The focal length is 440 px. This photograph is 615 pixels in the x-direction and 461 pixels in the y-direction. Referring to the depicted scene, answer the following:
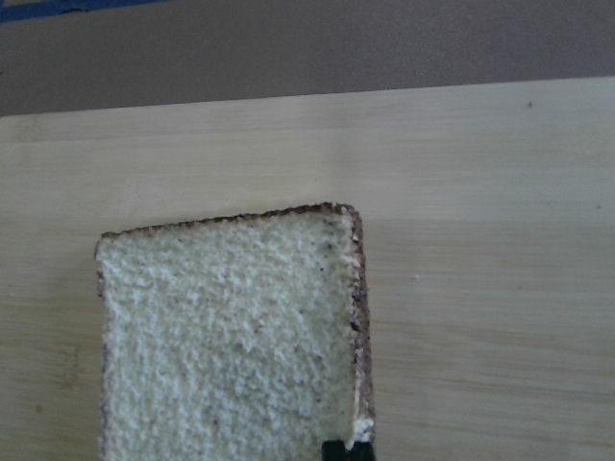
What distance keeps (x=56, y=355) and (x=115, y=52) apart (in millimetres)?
155

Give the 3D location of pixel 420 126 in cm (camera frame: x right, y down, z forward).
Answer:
(4.5, -4.1, 17.7)

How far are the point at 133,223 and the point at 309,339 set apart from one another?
0.10m

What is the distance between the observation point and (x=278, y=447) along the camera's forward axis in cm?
14.1

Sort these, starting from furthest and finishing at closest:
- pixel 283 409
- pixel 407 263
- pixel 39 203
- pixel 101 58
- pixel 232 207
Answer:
pixel 101 58 > pixel 39 203 > pixel 232 207 > pixel 407 263 > pixel 283 409

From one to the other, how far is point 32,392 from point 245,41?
7.44 inches

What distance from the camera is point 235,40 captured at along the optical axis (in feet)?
0.71

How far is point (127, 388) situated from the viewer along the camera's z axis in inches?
6.09

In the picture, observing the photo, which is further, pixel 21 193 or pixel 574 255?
pixel 21 193

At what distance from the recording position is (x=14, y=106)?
0.24 m

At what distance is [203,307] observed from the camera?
155 millimetres

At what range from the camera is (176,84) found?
22.1cm

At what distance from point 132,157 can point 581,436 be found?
0.21 metres

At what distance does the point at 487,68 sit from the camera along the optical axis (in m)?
0.18

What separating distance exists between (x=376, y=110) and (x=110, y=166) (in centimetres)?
12.6

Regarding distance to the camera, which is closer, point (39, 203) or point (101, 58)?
point (39, 203)

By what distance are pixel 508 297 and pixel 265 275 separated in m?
0.09

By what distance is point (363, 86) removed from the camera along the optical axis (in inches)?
7.75

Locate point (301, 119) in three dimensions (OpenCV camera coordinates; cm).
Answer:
(-0.3, -4.7, 19.1)

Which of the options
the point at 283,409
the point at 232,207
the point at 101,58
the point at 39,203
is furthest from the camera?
the point at 101,58

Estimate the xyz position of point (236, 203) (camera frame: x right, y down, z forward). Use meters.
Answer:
(-0.031, -0.011, 0.189)

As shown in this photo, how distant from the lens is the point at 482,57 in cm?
18.7

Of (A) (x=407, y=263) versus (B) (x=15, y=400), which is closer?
(A) (x=407, y=263)
